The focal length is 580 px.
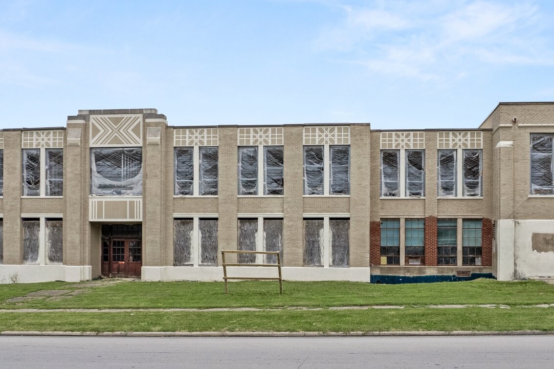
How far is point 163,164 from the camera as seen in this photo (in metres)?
30.0

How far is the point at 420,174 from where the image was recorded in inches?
1140

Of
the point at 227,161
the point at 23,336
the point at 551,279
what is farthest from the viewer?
the point at 227,161

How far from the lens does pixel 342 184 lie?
28.9 meters

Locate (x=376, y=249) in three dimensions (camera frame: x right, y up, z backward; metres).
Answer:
(5.03, -3.27, -28.71)

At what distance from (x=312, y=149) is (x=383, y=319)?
53.8 feet

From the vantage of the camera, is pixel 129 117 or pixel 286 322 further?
pixel 129 117

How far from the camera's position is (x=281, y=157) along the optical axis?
29.6 metres

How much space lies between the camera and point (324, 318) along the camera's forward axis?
46.9ft

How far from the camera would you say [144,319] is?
15125 mm

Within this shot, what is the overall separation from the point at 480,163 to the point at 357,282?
899cm

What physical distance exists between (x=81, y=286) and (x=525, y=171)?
2125cm

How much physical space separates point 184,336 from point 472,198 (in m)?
19.6

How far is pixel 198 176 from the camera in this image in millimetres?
29945

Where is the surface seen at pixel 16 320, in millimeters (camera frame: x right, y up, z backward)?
(-6636, -3516, -15222)

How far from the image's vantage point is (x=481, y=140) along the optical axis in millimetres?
28651

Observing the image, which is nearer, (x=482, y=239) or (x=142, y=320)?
(x=142, y=320)

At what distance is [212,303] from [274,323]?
468 cm

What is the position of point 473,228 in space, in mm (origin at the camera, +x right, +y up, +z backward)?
(9876, -2229, -28232)

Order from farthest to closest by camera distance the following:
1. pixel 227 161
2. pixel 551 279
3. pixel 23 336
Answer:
pixel 227 161
pixel 551 279
pixel 23 336

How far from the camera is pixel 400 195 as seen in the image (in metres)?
28.9

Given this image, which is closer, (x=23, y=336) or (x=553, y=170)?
(x=23, y=336)

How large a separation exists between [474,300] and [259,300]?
6850 millimetres
